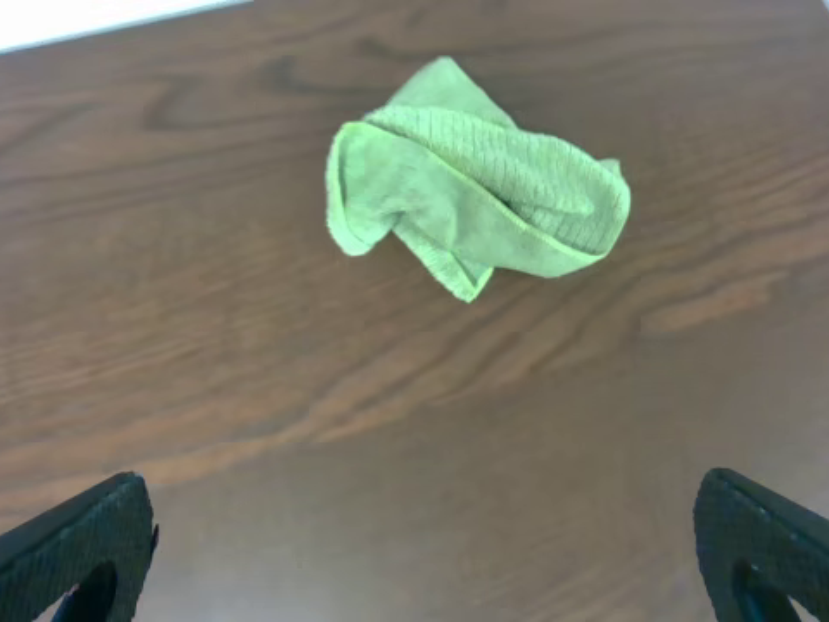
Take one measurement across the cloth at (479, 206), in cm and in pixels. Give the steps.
True size ≈ 17.5 cm
Edges: (345, 123), (578, 268)
Apparent size = √((578 - 345)² + (268 - 123)²) = 274 px
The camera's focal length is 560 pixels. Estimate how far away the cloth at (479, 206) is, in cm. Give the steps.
Distance from the camera = focal length × true size / apparent size = 560 × 17.5 / 274 = 35.8 cm
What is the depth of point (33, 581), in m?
0.067
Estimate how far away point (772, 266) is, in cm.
38.5
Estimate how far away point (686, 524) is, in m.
0.333
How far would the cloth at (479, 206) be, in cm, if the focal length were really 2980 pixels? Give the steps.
Distance from the camera = focal length × true size / apparent size = 2980 × 17.5 / 274 = 190.3 cm
